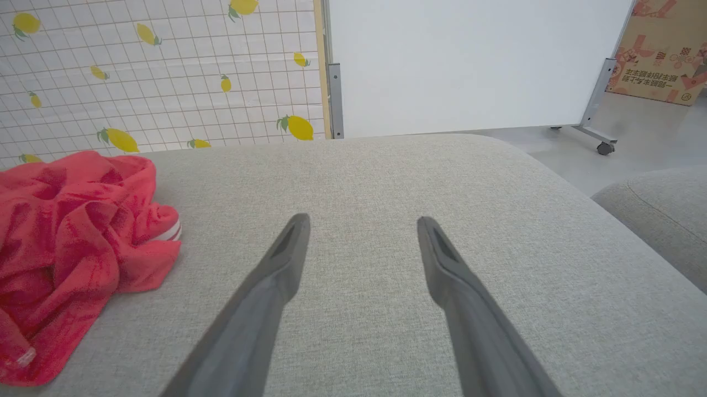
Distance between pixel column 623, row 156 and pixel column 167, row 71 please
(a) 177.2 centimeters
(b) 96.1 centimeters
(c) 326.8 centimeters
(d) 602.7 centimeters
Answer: a
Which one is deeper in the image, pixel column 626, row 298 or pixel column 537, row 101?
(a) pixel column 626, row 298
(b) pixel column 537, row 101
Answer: b
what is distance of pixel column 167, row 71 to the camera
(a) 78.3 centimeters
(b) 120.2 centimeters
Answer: a
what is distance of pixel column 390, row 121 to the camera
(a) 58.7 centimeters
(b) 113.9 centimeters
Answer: b
